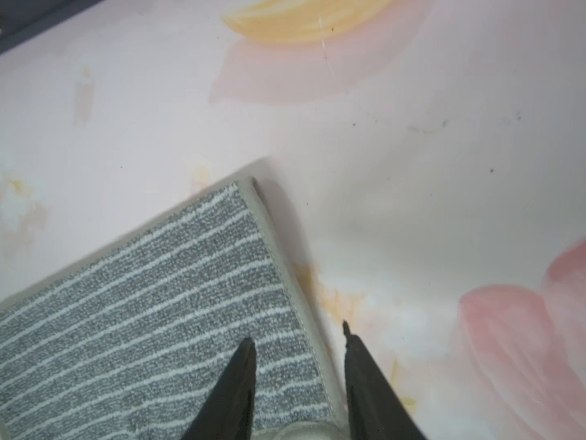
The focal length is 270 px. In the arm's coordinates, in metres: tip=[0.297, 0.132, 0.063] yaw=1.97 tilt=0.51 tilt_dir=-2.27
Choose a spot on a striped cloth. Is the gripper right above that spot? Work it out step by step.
Striped cloth: pixel (97, 363)
Where the gripper would land: (322, 300)
Gap right in the picture ≈ -0.148 m
Gap up in the picture ≈ -0.053 m
Picture right, in the arm's axes = (cos(yaw), sin(yaw)) = (cos(1.97), sin(1.97)) = (-0.389, 0.921)
Picture up, in the arm's axes = (-sin(yaw), cos(yaw)) = (-0.921, -0.389)
Move = gap right × picture right + gap up × picture up = -0.148 × (-0.389, 0.921) + (-0.053) × (-0.921, -0.389) = (0.106, -0.116) m
Goal = tip + move = (0.297, 0.132) + (0.106, -0.116) = (0.403, 0.016) m
Length of the move = √(0.106² + (-0.116)²) = 0.157 m
Lined up (within 0.02 m)? 0.157 ≥ 0.02, so no
